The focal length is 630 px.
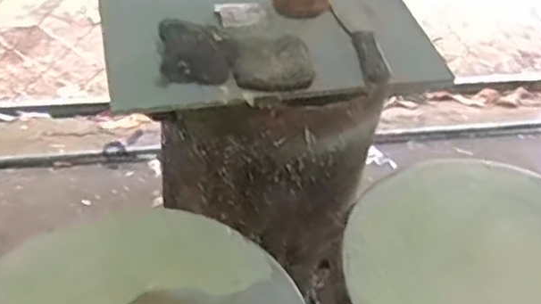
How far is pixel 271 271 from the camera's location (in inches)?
29.46

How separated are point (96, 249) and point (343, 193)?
46.5cm

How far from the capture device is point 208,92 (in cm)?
84.9

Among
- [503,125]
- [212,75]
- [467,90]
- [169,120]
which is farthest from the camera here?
[467,90]

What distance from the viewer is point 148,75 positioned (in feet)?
2.870

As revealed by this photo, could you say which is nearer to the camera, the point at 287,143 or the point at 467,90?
the point at 287,143

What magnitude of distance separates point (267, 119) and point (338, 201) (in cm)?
24.9

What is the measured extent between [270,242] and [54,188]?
109.6 centimetres

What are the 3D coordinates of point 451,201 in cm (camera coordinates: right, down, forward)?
(24.1, 6.7, 85.3)

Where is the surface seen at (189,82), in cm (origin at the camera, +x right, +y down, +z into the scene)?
(-11.0, -9.4, 85.9)

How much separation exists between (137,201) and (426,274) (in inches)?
50.68

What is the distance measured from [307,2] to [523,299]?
1.754 ft

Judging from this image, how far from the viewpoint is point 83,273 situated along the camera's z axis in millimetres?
686

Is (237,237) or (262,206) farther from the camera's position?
(262,206)

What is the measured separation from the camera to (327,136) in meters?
0.924

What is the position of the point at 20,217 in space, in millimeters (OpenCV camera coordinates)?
(-748, 198, 1839)

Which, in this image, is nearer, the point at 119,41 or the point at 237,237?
the point at 237,237

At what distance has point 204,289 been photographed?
0.713 meters

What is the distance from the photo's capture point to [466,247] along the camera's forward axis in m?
0.806

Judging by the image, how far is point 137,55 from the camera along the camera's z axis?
0.885m

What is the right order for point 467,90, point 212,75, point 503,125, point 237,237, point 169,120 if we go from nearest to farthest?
point 237,237
point 212,75
point 169,120
point 503,125
point 467,90

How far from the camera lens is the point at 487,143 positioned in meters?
2.294

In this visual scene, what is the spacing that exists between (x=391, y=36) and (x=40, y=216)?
1271mm
